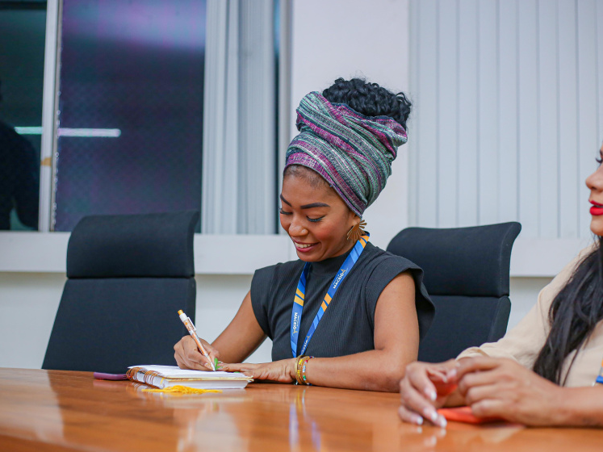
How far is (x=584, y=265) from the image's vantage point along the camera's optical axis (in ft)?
4.22

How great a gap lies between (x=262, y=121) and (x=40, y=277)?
51.1 inches

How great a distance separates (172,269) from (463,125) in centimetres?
167

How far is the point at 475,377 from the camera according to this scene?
910mm

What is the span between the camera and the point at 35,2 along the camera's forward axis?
312cm

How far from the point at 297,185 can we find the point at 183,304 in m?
0.63

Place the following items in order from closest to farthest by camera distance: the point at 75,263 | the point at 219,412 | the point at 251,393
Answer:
1. the point at 219,412
2. the point at 251,393
3. the point at 75,263

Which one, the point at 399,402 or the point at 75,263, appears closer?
the point at 399,402

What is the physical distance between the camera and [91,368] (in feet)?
6.84

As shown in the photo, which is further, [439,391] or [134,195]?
[134,195]

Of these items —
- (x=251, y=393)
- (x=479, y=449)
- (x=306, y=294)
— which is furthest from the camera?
(x=306, y=294)

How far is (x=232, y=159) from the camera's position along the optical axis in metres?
3.01

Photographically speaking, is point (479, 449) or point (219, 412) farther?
point (219, 412)

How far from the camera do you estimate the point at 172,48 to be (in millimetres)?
3180

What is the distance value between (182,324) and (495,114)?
189cm

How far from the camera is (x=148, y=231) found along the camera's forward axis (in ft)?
7.01

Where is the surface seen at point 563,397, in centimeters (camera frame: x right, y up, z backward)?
(38, -25, -86)

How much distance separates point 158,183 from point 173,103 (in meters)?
0.42

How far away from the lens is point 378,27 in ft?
9.22

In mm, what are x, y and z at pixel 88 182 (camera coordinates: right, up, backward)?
(-1089, 221, -3135)

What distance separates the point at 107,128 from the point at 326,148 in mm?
1853

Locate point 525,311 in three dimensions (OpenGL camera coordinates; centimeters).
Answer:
(104, -40, -281)

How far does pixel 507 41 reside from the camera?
9.85 ft
